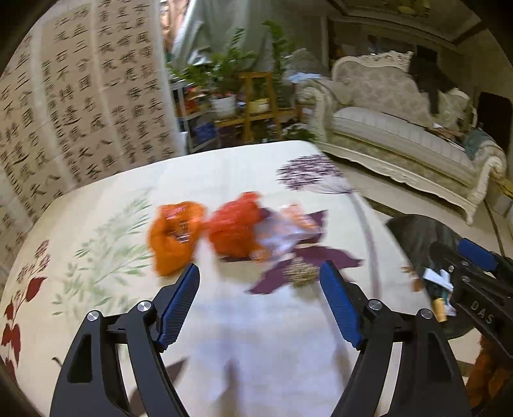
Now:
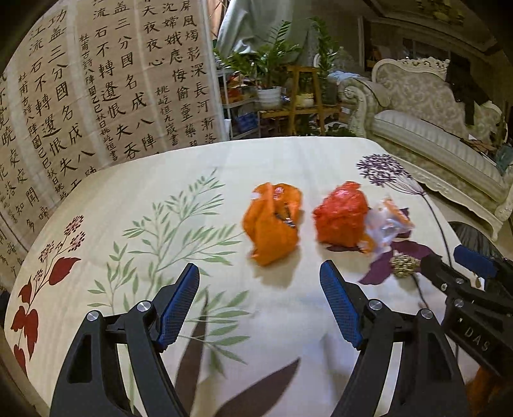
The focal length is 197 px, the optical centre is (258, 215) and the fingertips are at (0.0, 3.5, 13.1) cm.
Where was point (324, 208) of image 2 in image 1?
[210, 223]
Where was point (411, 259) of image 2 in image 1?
[309, 266]
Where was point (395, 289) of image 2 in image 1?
[288, 299]
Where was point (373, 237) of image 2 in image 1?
[267, 245]
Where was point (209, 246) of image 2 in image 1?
[131, 260]
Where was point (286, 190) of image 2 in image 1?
[187, 207]
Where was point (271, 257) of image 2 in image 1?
[166, 268]
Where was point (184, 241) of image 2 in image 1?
[114, 257]
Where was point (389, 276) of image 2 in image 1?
[283, 286]
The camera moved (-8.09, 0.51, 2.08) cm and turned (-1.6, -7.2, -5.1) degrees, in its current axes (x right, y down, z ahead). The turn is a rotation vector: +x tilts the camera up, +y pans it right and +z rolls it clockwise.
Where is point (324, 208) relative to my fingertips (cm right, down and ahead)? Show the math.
Match in image 1: (210, 223)
Lens distortion: small
Without the rotation = (210, 223) rotated by (1.6, 7.2, 5.1) degrees = (235, 214)
Disparity in x = 235 - 324 = -89 px
Pixels from centre = 235 - 258 = -23 px
Depth = (focal length * move right - pixels from centre * move ahead) / disparity = (197 * (-8.09) - (-23) * 2.08) / (-89) = (-1593.73 - (-47.84)) / (-89) = -1545.89 / (-89) = 17.4 cm
Right of the camera: about 6.0 cm
Down from the camera: about -0.6 cm
From the fingertips = (right, down, depth) - fingertips = (6.0, -0.6, 17.4) - (0.0, 3.5, 13.1) = (6.0, -4.1, 4.3) cm
If I closed now, would that point be between the fingertips? no
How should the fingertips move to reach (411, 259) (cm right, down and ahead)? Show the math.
Match in image 1: (309, 266)
Lens distortion: too large to triangulate
Depth by eye: about 13.6 cm
Right of the camera: about 13.9 cm
Down from the camera: about 3.9 cm
From the fingertips = (right, down, depth) - fingertips = (13.9, 3.9, 13.6) - (0.0, 3.5, 13.1) = (13.9, 0.4, 0.5) cm
If I closed now, would that point be between the fingertips? no
